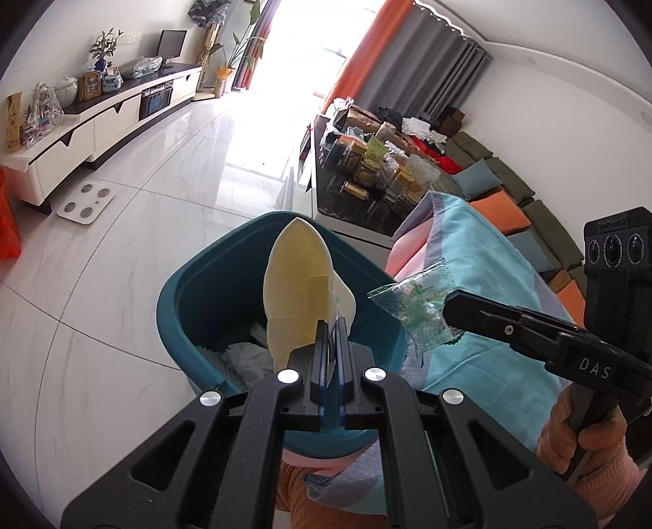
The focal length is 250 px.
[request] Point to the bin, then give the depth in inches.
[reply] (248, 358), 9 inches
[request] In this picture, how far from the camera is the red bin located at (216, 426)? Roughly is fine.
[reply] I can't see the red bin here.
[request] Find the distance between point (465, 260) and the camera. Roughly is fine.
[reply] 10 inches.
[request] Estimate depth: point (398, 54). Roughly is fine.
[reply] 93 inches.
